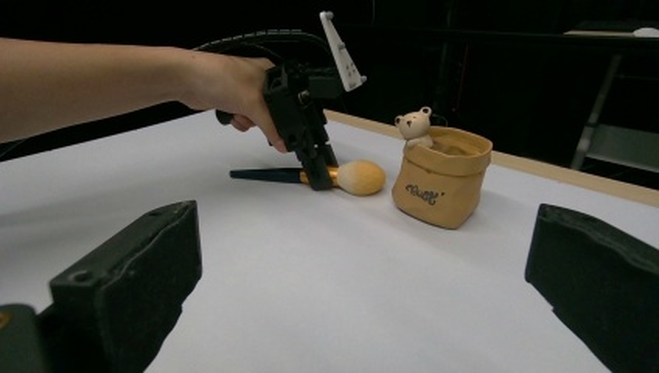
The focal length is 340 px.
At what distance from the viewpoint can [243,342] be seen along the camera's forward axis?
0.222 m

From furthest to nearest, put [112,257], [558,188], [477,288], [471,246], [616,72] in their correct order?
1. [616,72]
2. [558,188]
3. [471,246]
4. [477,288]
5. [112,257]

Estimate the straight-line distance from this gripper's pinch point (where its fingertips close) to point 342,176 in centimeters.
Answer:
26.0

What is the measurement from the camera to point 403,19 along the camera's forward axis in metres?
1.340

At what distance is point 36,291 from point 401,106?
1.413 metres

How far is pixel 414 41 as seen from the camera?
1173 mm

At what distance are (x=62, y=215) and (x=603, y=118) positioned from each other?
1789mm

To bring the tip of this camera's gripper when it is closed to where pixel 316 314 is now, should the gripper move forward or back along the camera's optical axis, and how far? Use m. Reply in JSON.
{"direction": "forward", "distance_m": 0.127}

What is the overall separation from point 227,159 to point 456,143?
0.301 m

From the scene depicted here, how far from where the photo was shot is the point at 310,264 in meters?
0.284

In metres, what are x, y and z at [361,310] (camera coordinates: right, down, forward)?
(0.023, 0.089, 0.242)

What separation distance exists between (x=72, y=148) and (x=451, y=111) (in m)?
1.740

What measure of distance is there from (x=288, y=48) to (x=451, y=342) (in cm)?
117.9

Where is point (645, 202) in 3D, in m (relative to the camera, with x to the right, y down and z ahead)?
(0.362, 0.019, 0.384)

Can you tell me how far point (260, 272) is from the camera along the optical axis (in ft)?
0.909

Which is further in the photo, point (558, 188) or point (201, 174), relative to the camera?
point (201, 174)

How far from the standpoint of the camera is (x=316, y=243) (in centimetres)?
30.8

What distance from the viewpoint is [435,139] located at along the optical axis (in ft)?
1.133

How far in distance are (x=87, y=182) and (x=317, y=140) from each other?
29.6 centimetres

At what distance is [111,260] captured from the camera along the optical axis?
62 millimetres

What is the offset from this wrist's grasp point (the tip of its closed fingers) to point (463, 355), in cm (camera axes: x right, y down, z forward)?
(7.5, 9.8, 9.6)

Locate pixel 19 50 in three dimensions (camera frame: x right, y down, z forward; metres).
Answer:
(-0.235, -0.103, 0.256)

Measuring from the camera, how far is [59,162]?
47.4 cm

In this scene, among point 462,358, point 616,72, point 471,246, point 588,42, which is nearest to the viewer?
point 462,358

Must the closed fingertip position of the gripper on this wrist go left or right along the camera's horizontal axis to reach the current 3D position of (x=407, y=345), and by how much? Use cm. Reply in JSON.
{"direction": "right", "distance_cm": 4.2}

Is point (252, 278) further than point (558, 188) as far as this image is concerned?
No

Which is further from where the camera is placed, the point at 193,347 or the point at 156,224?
the point at 193,347
